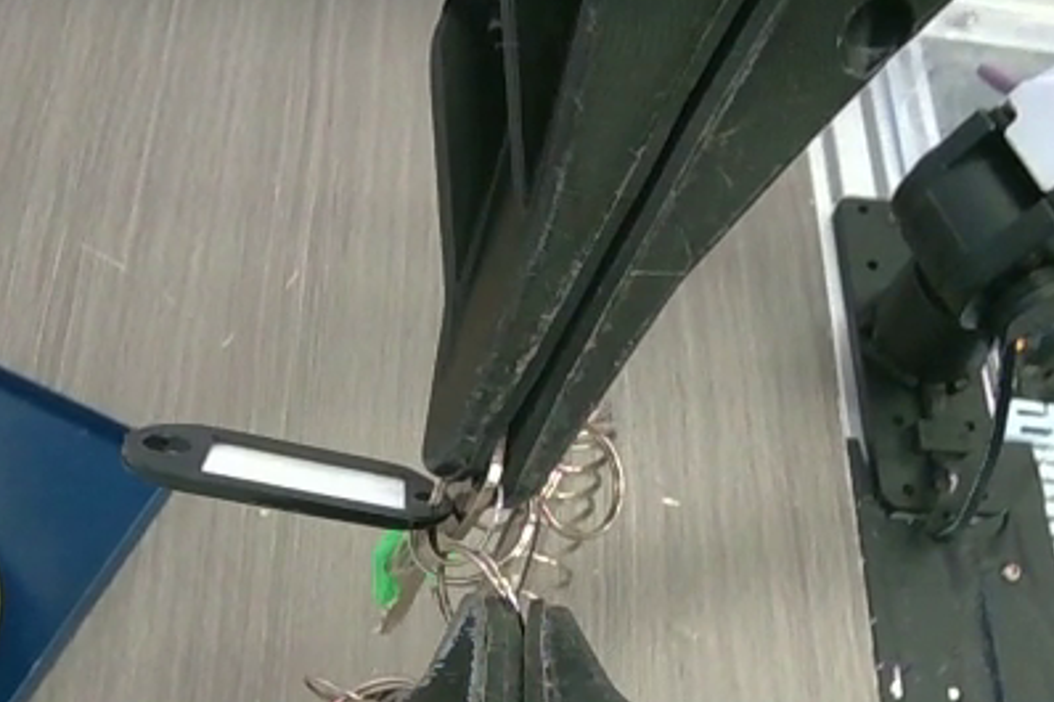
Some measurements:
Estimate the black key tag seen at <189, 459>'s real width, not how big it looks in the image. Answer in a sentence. The estimated width of the black key tag seen at <189, 459> is 10mm.
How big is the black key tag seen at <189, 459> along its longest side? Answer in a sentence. End to end, the black key tag seen at <189, 459> spans about 48mm.
